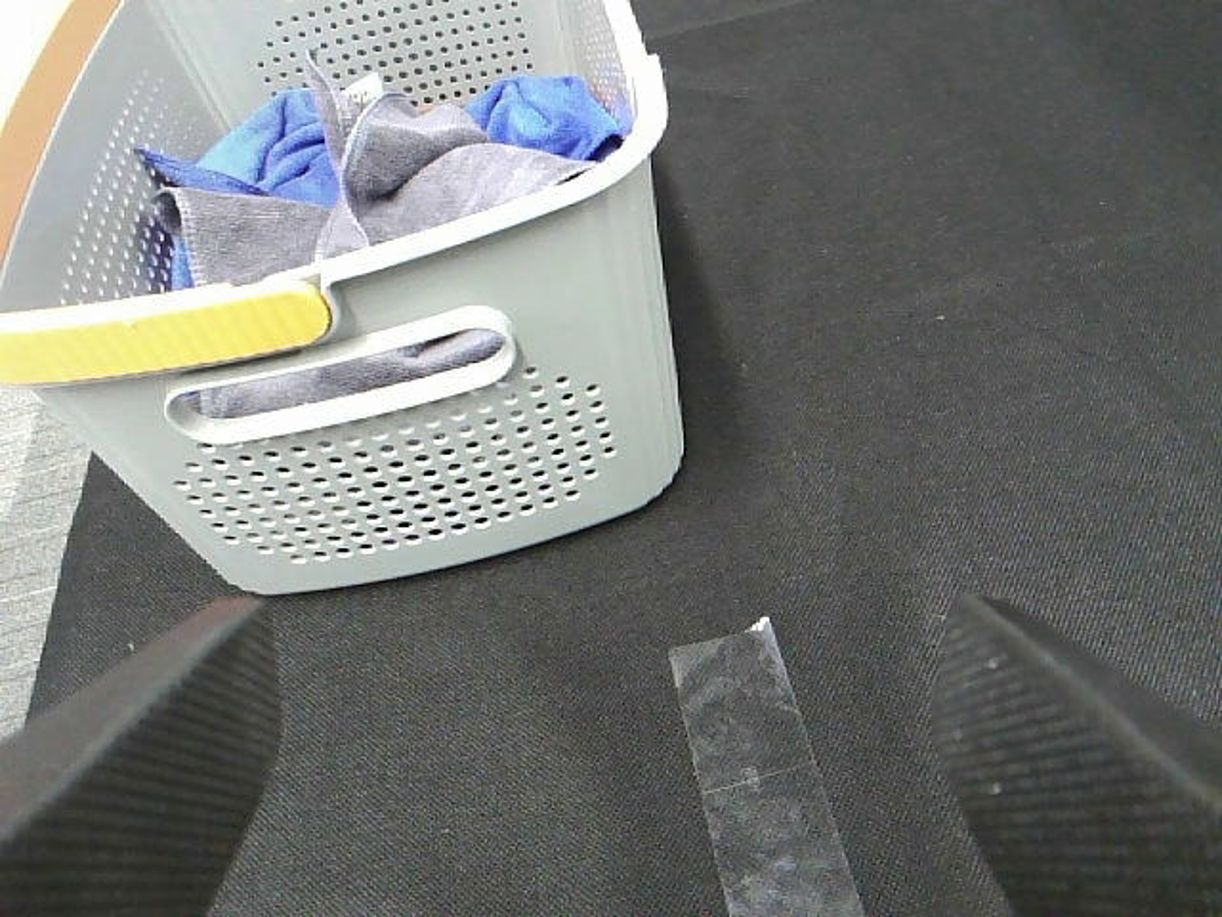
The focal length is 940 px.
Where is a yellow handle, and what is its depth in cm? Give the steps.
Location: (163, 335)
Endpoints: (159, 295), (169, 369)
Size in the image = √((169 - 159)² + (369 - 295)²) = 75 px
Actual size ≈ 2.5 cm
Depth = focal length · actual size / size in the image = 940 · 2.5 / 75 = 31.3 cm
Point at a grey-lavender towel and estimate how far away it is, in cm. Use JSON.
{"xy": [392, 170], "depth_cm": 45.2}
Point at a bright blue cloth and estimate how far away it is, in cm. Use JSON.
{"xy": [545, 113], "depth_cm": 50.7}
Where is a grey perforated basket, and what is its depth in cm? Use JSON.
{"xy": [442, 461], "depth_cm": 36.9}
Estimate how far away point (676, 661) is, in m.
0.389
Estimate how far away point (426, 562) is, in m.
0.423
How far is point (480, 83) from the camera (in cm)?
62.5
